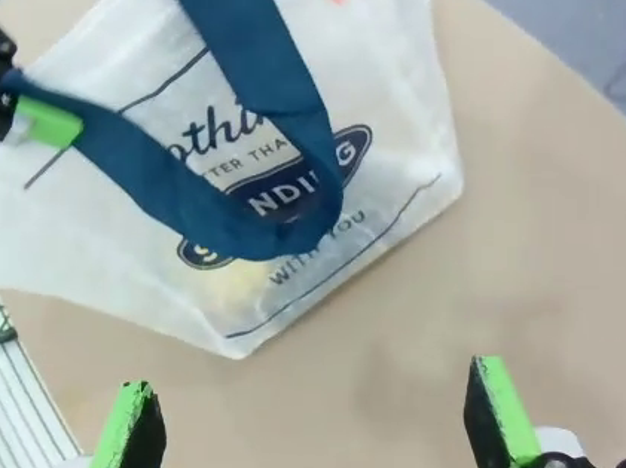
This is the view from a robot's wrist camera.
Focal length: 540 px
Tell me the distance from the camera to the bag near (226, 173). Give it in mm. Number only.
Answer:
293
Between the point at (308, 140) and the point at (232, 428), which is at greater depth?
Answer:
point at (232, 428)
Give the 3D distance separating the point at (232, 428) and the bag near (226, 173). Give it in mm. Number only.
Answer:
260
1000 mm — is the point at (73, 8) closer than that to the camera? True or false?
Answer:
true
